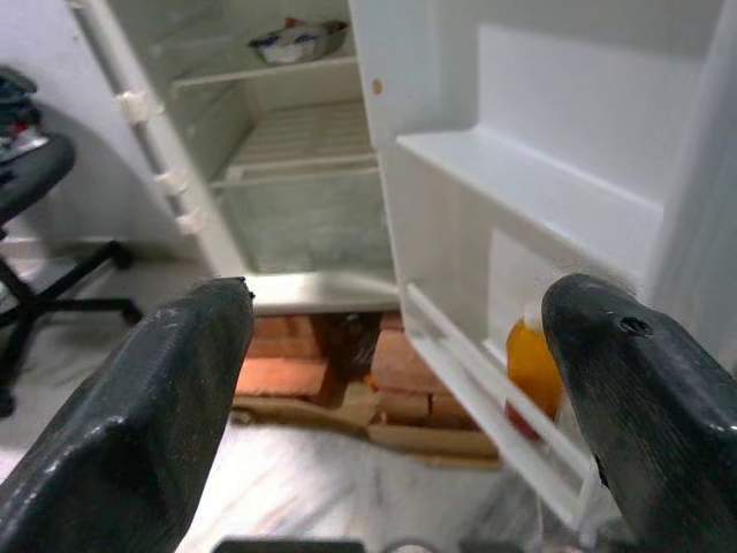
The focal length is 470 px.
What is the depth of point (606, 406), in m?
0.078
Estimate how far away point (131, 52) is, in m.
0.650
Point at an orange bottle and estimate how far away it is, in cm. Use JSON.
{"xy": [536, 369], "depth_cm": 47.3}
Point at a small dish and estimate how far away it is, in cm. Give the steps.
Position in the image: (297, 39)
Edges: (253, 49), (345, 36)
Apparent span = √((345 - 253)² + (49 - 36)²) = 93 px
Physical span ≈ 13.6 cm
Distance = focal length × physical span / apparent span = 470 × 13.6 / 93 = 68.7 cm
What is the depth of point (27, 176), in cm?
105.2
